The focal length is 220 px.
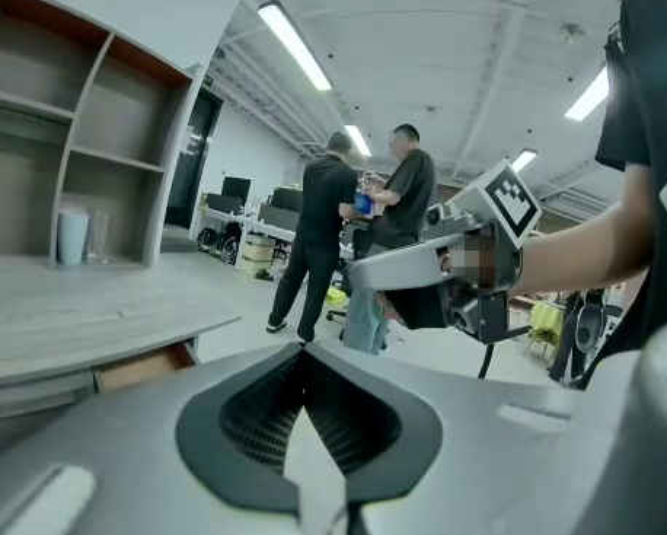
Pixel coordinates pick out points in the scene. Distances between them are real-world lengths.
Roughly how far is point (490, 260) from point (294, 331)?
1.861m

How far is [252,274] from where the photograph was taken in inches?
116.57

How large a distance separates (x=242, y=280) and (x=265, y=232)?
2.265 feet

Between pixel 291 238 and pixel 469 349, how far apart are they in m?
2.411

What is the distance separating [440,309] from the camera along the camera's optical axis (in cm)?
21.4

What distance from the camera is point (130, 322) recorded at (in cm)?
27.2

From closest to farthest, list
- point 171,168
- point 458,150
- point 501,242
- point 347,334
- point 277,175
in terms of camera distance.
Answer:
point 501,242
point 171,168
point 347,334
point 458,150
point 277,175

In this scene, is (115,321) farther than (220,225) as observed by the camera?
No

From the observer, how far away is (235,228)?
3.346 meters

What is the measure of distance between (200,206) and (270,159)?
1.928m

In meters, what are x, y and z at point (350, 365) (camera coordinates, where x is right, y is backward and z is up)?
(0.007, -0.084, -0.038)

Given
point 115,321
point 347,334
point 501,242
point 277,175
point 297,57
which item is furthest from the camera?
point 277,175

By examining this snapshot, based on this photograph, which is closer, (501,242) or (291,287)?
(501,242)

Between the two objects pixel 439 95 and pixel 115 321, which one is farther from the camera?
pixel 439 95

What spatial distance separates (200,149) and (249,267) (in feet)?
7.133

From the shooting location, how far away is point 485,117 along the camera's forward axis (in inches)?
80.08

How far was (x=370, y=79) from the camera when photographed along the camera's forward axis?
2148mm

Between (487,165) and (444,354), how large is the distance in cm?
360.7

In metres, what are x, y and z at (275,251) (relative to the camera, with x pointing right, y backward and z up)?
(-1.004, -3.752, 0.272)

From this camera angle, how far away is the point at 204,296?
0.466 m

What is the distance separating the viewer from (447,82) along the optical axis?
1.860 m

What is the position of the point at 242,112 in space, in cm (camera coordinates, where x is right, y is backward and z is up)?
(-162.9, -321.7, 283.8)

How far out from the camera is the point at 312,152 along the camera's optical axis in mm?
4605
